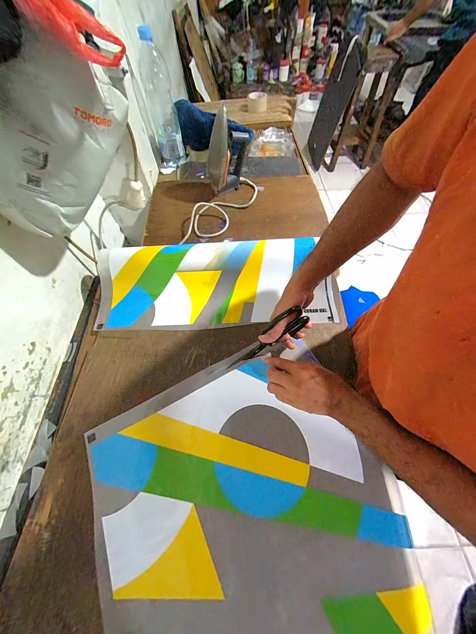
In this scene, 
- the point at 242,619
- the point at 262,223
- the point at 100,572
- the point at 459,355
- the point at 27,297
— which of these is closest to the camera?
the point at 459,355

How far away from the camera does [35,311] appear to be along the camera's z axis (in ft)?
1.70

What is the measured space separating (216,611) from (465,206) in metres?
0.58

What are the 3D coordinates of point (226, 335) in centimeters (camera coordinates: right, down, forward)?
(-2.7, 4.3, 54.0)

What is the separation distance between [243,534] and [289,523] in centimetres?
7.7

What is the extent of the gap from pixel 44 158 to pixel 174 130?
0.61 metres

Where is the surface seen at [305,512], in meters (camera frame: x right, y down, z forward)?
(0.112, 0.324, 0.378)

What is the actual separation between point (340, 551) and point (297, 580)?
0.08 metres

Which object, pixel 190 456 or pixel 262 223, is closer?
pixel 190 456

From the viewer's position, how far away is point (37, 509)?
0.40m

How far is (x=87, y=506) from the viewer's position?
40.0 centimetres

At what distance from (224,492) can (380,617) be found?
0.26 meters

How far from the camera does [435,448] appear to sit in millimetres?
275

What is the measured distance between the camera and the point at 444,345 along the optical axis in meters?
0.22

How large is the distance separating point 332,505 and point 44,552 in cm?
47.2

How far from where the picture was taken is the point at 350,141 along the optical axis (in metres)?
2.15

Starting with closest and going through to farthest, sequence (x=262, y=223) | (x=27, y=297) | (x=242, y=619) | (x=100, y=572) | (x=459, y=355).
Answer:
(x=459, y=355) < (x=242, y=619) < (x=100, y=572) < (x=27, y=297) < (x=262, y=223)

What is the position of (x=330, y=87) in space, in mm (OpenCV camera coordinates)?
(819, -2031, 2028)

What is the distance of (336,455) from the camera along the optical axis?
1.352 ft

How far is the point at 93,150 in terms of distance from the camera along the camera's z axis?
0.38 m

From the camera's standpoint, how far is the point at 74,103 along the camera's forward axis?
326 millimetres
